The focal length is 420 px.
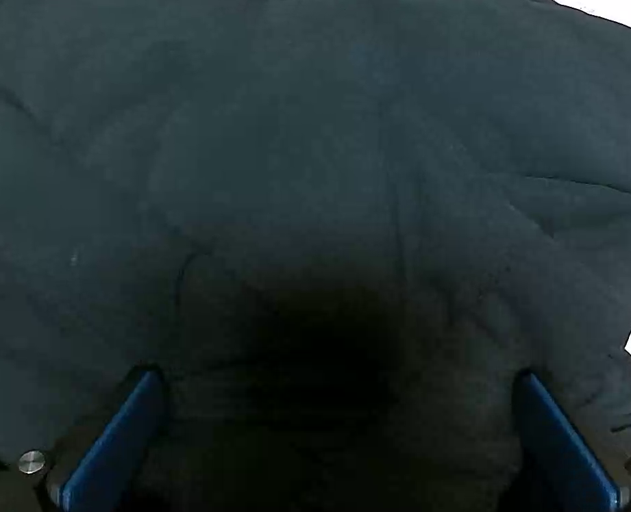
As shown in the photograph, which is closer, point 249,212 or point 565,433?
point 565,433

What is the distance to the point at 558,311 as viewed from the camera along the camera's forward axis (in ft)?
0.31

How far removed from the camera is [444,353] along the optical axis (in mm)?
96

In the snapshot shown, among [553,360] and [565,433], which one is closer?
[565,433]

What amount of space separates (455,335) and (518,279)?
0.071 ft

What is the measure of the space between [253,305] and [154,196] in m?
0.04

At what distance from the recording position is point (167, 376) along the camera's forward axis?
9.7 cm

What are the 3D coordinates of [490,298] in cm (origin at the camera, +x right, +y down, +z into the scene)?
(4.3, 1.1, 9.8)

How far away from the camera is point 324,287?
98 millimetres

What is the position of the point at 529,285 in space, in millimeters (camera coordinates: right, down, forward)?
(54, 8, 97)

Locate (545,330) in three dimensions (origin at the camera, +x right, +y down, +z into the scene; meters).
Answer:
(0.059, 0.019, 0.095)

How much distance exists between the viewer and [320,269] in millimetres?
99

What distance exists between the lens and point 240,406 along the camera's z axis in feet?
0.31

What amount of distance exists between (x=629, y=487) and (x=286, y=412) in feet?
0.25

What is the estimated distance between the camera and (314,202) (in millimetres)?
102

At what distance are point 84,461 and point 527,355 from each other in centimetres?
10.3

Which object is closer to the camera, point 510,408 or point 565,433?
point 565,433

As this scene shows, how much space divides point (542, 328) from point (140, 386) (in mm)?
100

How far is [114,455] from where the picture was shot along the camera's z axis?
0.07 meters

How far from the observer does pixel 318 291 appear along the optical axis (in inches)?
3.87

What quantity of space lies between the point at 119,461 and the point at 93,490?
0.041 ft
